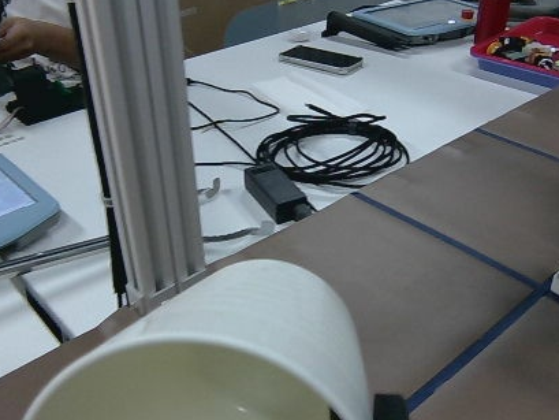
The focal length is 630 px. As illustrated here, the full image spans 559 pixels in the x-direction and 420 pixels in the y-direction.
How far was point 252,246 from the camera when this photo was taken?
638mm

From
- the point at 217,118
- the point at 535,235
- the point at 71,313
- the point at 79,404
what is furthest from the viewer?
the point at 217,118

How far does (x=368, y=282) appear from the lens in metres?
0.587

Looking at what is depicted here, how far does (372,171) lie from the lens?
2.955 feet

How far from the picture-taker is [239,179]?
907 mm

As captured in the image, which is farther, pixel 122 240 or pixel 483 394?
pixel 122 240

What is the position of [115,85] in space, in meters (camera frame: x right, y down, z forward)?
(-0.111, -0.085, 0.440)

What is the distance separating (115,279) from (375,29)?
3.233 ft

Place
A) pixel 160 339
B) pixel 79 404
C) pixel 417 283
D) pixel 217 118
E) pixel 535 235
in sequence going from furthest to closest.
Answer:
1. pixel 217 118
2. pixel 535 235
3. pixel 417 283
4. pixel 79 404
5. pixel 160 339

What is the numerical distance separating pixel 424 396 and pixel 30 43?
99.3 cm

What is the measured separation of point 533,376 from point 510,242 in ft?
0.592

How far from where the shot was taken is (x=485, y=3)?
1289 mm

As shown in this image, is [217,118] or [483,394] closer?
[483,394]

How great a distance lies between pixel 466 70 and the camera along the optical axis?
1229 millimetres

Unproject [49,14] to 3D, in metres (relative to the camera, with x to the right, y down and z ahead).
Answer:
(-0.501, -0.429, 1.428)

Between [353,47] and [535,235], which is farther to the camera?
[353,47]

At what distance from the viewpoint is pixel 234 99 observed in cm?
115.0

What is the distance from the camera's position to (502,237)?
638 mm

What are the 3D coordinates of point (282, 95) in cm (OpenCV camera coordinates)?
(0.5, -20.8, 115.0)

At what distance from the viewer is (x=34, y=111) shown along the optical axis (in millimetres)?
1096

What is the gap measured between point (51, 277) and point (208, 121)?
0.430m

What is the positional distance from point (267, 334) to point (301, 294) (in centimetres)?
3.8

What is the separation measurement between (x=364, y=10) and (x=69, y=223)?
3.046 feet
